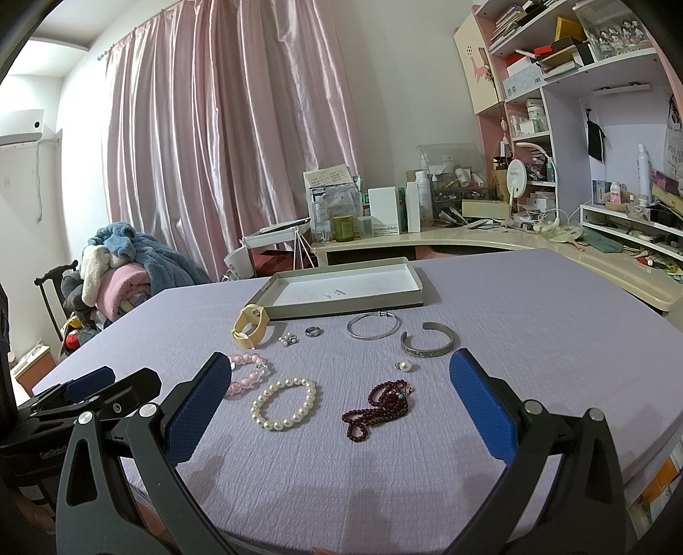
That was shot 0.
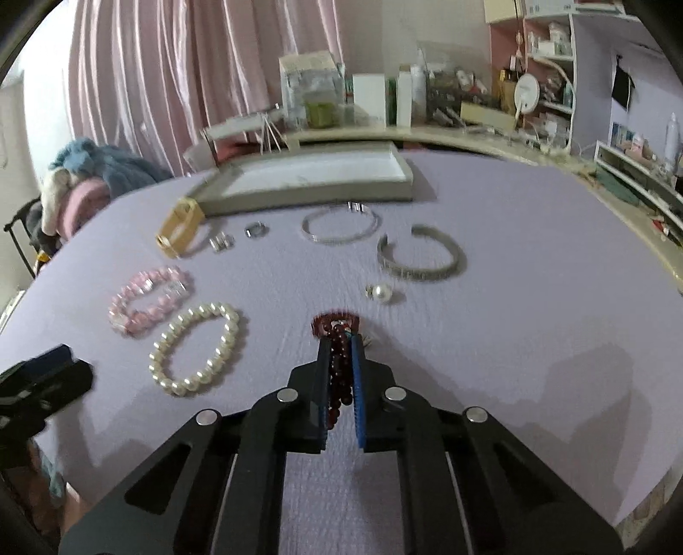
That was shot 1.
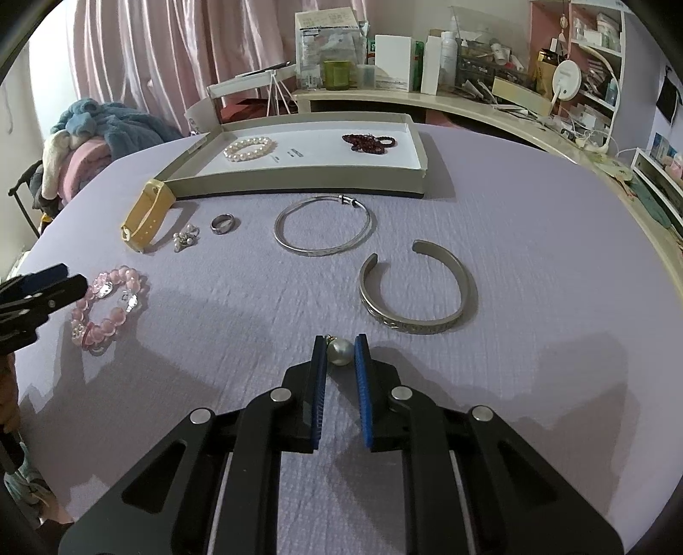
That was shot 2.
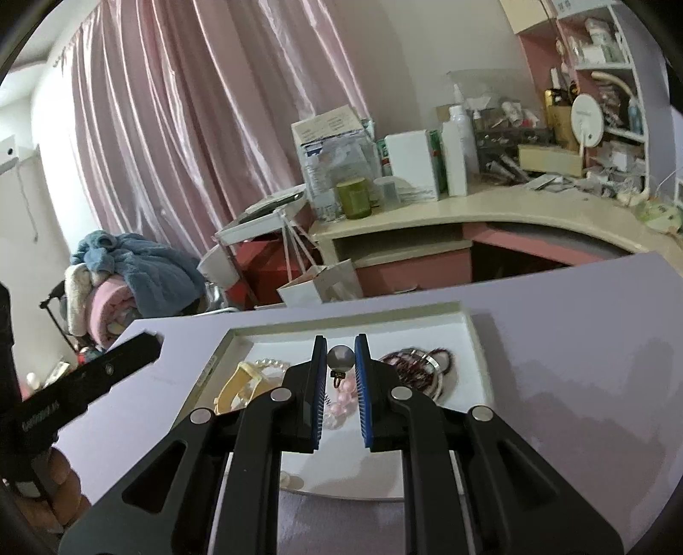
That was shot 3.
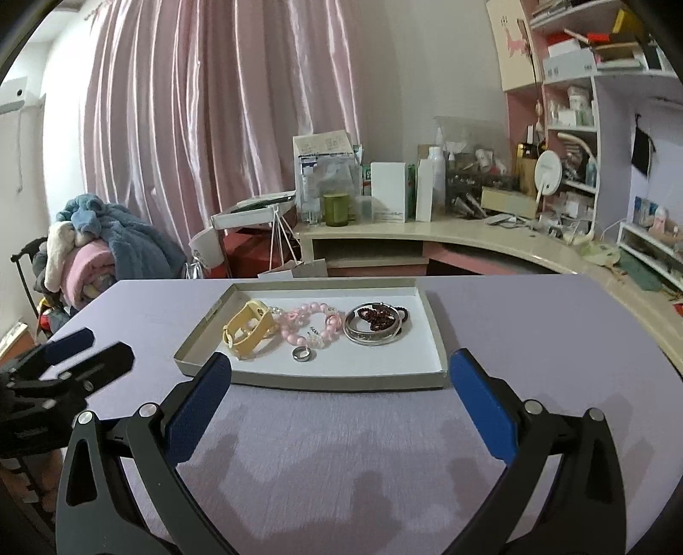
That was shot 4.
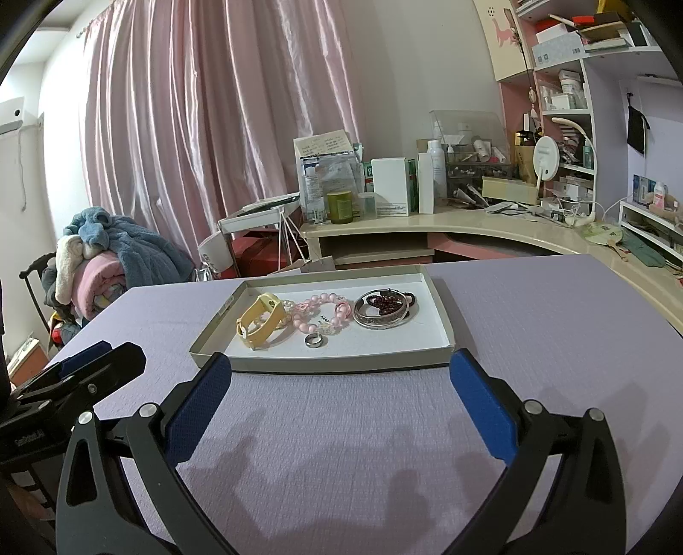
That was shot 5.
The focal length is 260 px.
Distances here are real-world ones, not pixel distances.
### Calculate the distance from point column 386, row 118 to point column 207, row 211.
About 88.6 cm.

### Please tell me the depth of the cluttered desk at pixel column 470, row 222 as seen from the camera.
About 69.8 cm.

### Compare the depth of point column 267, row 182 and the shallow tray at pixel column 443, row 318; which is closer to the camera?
The shallow tray at pixel column 443, row 318.

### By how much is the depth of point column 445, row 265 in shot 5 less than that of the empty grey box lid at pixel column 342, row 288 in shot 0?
7.6 cm.

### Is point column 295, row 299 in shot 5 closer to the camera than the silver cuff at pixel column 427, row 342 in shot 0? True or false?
False.

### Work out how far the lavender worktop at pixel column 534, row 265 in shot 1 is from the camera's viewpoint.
About 19.0 cm.

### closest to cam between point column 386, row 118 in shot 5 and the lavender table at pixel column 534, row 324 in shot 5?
The lavender table at pixel column 534, row 324 in shot 5.

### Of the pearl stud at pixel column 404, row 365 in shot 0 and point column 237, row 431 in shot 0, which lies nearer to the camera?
Point column 237, row 431 in shot 0.

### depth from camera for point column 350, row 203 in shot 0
About 100.4 cm.

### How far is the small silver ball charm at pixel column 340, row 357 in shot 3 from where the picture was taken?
About 12.0 cm.

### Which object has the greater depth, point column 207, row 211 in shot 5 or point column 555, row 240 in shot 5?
Point column 207, row 211 in shot 5.

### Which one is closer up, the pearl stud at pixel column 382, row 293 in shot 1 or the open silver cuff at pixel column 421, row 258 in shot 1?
The pearl stud.

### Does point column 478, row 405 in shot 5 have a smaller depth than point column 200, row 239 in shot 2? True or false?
True.

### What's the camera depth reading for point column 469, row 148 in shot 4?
About 88.8 cm.

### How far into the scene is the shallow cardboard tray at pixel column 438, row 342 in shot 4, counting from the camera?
About 27.0 cm.

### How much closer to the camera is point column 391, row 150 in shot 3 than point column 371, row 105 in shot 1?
12.3 cm.

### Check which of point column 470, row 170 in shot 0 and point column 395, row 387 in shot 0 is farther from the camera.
Point column 470, row 170 in shot 0.

